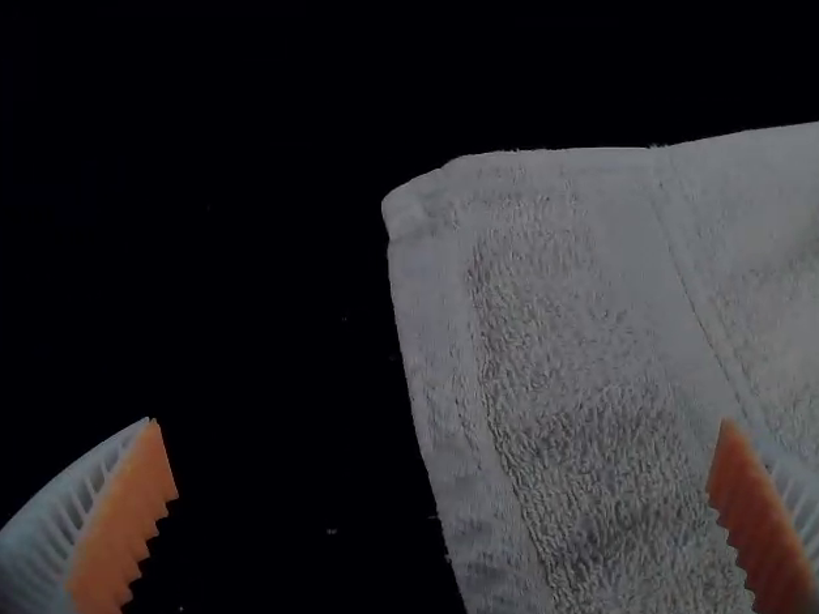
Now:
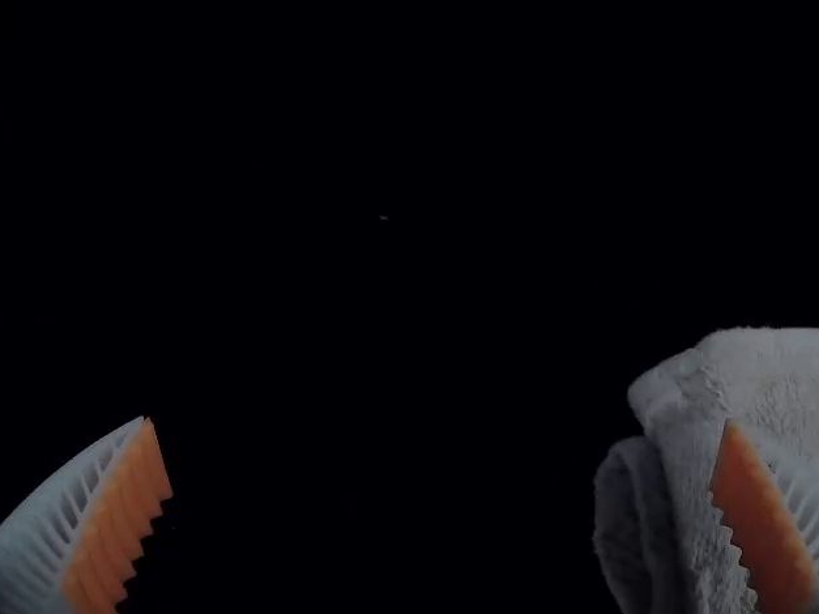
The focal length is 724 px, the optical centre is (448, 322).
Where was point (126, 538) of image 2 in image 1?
on the gripper
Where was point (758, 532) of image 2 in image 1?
on the gripper
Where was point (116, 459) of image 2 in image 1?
on the gripper
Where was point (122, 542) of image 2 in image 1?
on the gripper
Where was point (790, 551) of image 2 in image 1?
on the gripper
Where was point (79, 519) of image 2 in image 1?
on the gripper
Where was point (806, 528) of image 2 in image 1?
on the gripper
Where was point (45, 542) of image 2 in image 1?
on the gripper
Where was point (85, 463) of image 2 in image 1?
on the gripper
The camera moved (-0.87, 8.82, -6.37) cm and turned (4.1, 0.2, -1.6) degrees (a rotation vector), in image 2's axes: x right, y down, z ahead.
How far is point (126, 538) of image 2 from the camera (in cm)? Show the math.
Same point in image 1: it moves with the camera, so can't triangulate
Depth: about 10.4 cm
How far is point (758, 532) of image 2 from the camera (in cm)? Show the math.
Same point in image 1: it moves with the camera, so can't triangulate
Depth: about 9.8 cm
